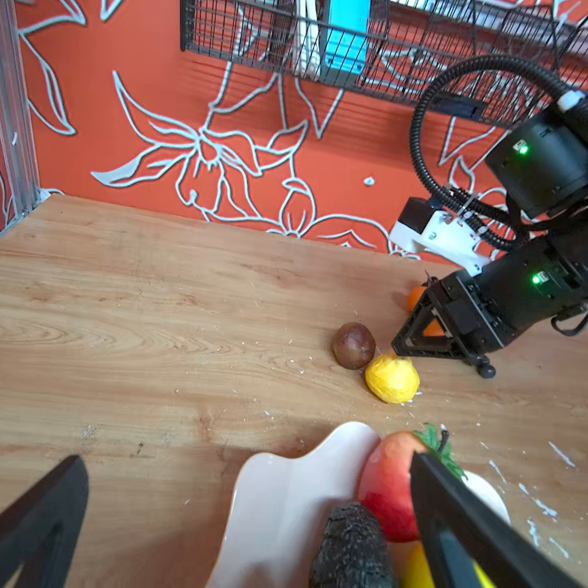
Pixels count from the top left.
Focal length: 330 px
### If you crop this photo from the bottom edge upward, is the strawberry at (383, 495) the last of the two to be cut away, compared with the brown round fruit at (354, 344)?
no

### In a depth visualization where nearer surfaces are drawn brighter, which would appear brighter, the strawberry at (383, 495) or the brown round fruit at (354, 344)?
the strawberry

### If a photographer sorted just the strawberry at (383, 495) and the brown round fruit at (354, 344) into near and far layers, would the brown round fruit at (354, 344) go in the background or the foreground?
the background

